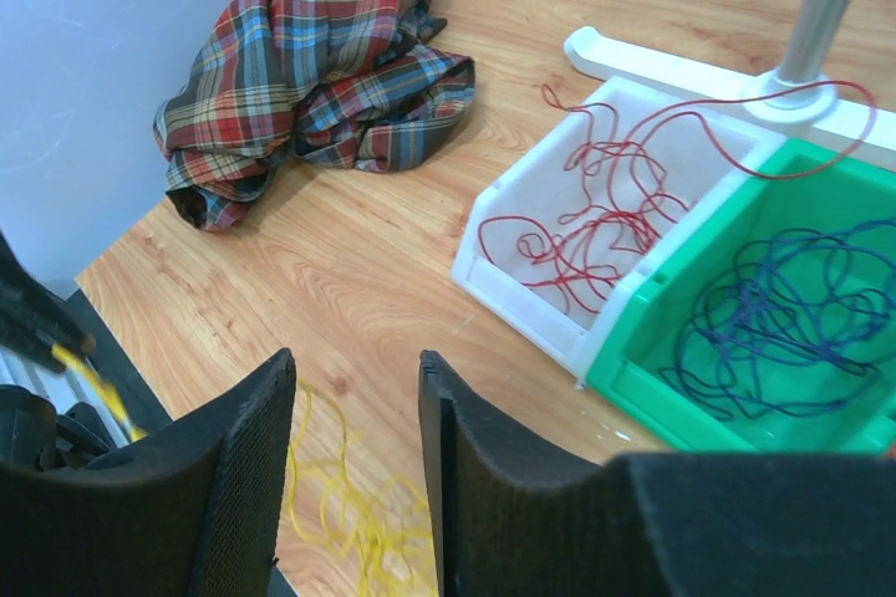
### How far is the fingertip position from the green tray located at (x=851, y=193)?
31.2 centimeters

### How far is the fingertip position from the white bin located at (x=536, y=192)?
27.7 centimeters

